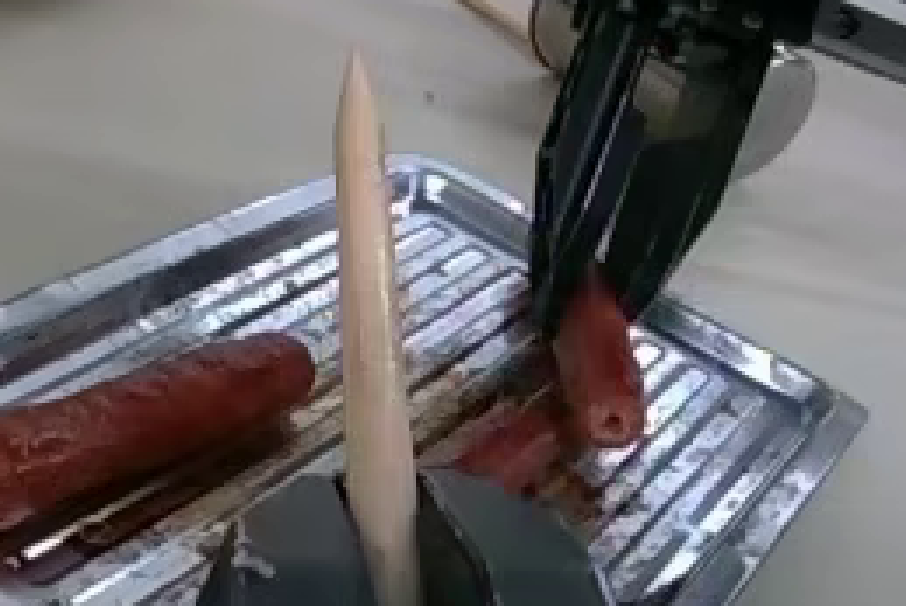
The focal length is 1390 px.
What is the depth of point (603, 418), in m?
0.27
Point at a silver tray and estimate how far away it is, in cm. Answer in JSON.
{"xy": [82, 597], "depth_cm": 21.3}
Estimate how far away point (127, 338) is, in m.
0.27
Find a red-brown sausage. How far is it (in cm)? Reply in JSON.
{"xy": [36, 457], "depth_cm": 22.1}
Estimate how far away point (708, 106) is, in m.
0.29
